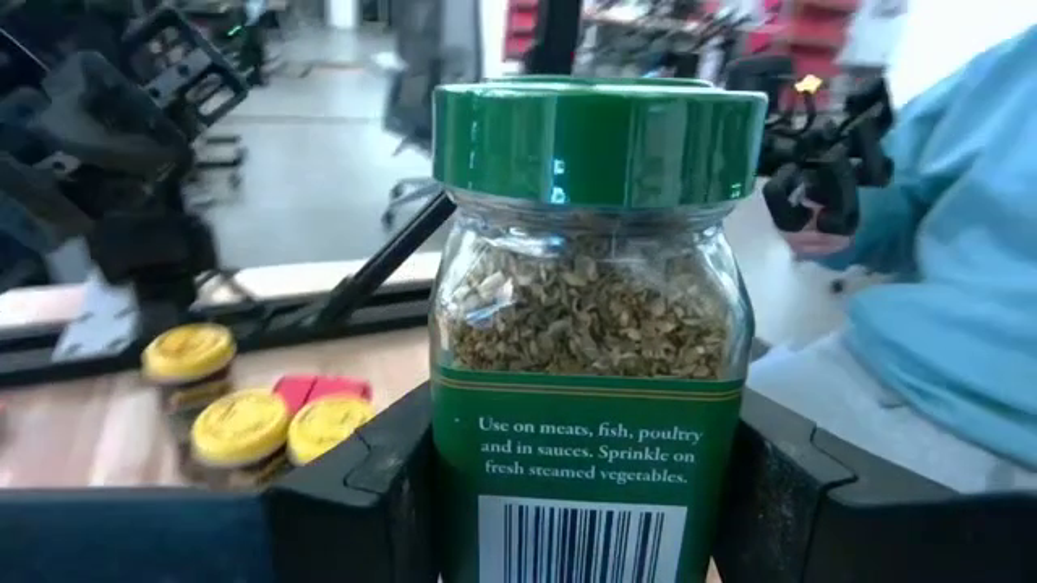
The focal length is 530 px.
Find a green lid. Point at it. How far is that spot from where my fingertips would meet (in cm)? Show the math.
Where the fingertips would meet: pixel (571, 387), depth ≈ 11.0 cm
Green lid: pixel (556, 140), depth ≈ 6.0 cm
Ahead = object depth − fingertip depth = 6.0 − 11.0 = -5.0 cm
Right of the fingertips ≈ -0.6 cm
Down from the fingertips ≈ -3.7 cm
Distance = √(ahead² + right² + down²) = √((-5.0)² + (-0.6)² + (-3.7)²) = 6.2 cm
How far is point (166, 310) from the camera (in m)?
0.465
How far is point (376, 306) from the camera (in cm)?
59.1
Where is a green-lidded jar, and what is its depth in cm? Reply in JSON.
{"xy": [595, 169], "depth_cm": 6.0}
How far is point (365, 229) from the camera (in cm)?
260.1
